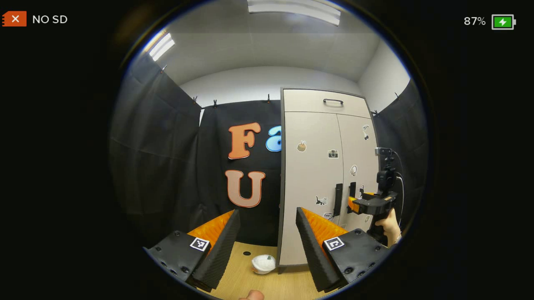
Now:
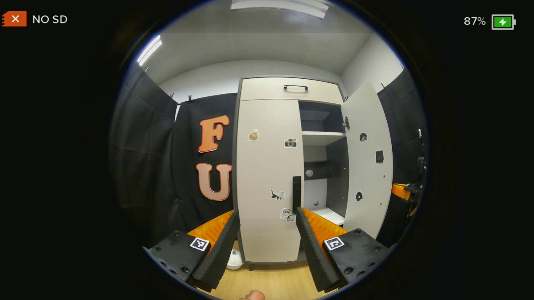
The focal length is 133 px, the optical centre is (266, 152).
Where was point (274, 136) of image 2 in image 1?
[319, 148]
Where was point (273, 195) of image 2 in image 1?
[317, 201]
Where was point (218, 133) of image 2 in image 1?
[250, 140]
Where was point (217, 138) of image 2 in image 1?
[248, 145]
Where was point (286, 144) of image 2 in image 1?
[329, 155]
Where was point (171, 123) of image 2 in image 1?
[195, 127]
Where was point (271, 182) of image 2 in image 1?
[316, 189]
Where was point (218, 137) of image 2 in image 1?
[250, 145]
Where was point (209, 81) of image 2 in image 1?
[231, 87]
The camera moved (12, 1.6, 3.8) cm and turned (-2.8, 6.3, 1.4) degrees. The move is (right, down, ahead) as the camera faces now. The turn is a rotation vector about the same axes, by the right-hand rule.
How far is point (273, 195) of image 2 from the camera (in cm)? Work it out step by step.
In image 1: (317, 201)
Lens distortion: too large to triangulate
Depth by eye ≈ 42.4 cm
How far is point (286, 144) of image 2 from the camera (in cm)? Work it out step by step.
In image 1: (329, 155)
Lens distortion: too large to triangulate
Depth by eye ≈ 45.4 cm
